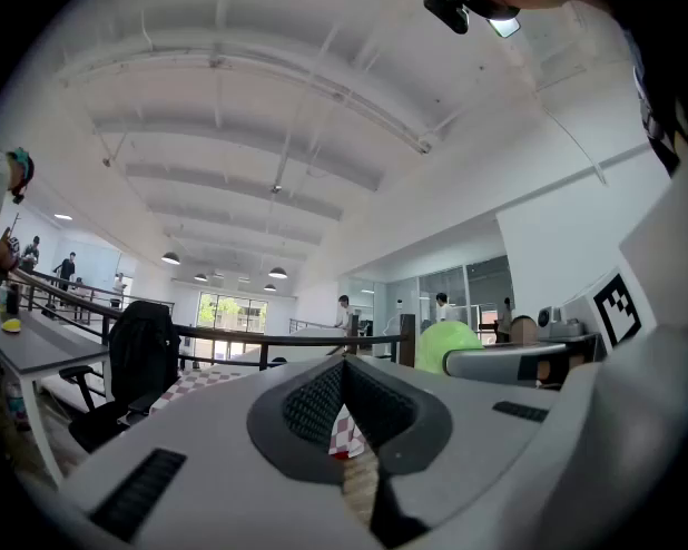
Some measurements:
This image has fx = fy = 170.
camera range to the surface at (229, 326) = 6441 millimetres
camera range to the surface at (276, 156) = 2244 millimetres
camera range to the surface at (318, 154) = 2407 millimetres
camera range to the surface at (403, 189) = 2309 millimetres
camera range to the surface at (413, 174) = 2146 millimetres
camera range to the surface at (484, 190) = 1257 millimetres
